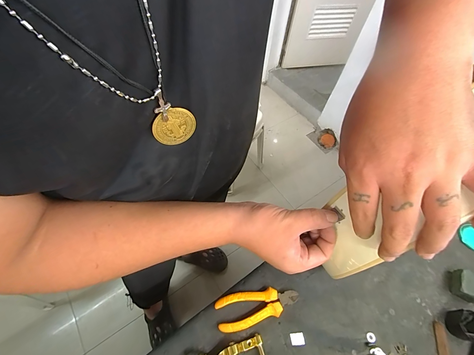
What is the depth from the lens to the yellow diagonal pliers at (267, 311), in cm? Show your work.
Opposite edges: (219, 323), (294, 302)
True size across the view ≈ 14.6 cm
Apparent size = √((294 - 219)² + (323 - 302)²) = 78 px
Focal length ≈ 230 px
Distance from the camera = focal length × true size / apparent size = 230 × 14.6 / 78 = 43.1 cm
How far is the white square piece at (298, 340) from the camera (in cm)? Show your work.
Opposite edges: (290, 339), (304, 339)
True size across the view ≈ 2.6 cm
Apparent size = 304 - 290 = 14 px
Distance from the camera = focal length × true size / apparent size = 230 × 2.6 / 14 = 42.7 cm
